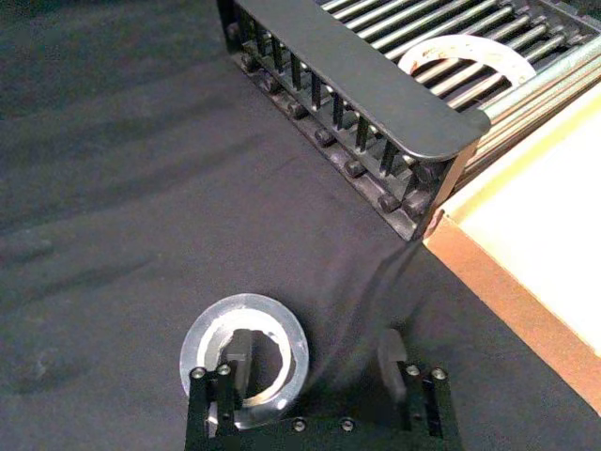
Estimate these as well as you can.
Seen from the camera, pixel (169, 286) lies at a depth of 8.3 in.
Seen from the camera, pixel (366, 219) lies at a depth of 8.8 in.
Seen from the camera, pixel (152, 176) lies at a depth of 9.8 in.
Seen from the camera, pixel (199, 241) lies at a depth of 8.8 in.
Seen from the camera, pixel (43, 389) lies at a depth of 7.4 in.
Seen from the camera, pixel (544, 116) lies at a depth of 8.0 in.
